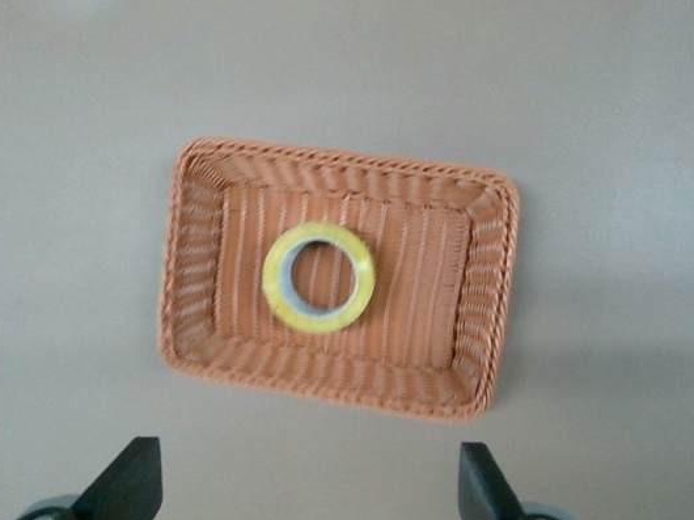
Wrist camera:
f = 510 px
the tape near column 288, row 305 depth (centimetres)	53.0
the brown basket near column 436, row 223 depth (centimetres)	54.0
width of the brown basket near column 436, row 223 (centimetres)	34.3
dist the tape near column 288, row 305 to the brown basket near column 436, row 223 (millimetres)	179
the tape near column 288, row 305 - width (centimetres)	11.8
